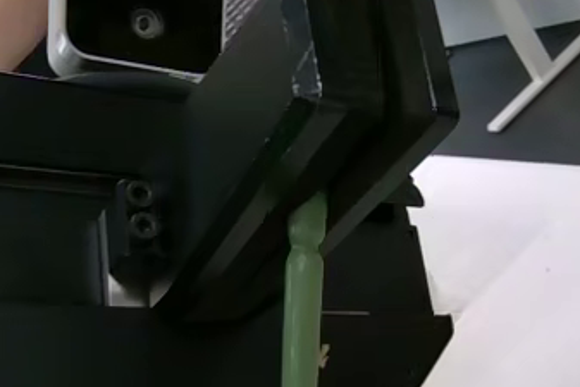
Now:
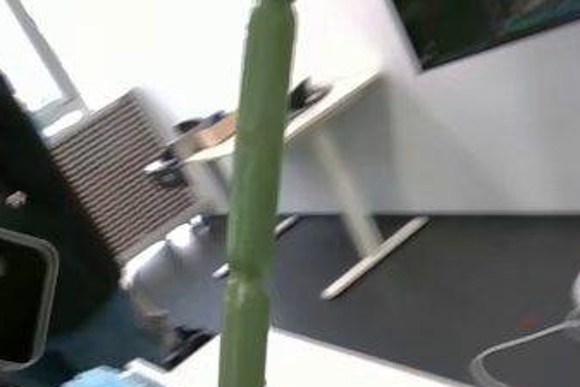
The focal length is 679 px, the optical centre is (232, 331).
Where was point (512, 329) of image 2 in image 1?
out of view
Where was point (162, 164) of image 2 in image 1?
hidden
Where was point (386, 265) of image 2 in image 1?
[560, 85]
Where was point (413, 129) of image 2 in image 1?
out of view
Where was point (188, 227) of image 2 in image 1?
hidden
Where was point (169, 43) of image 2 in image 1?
out of view
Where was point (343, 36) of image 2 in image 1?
out of view
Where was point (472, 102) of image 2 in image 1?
out of view
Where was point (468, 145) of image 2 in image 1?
out of view
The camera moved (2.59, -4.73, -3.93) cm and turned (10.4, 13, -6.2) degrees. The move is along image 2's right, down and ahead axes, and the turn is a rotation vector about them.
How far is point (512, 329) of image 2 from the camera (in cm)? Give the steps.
In image 1: out of view, so can't triangulate
Depth: about 206.0 cm
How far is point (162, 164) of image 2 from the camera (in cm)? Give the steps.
In image 1: hidden, so can't triangulate
Depth: about 332.0 cm
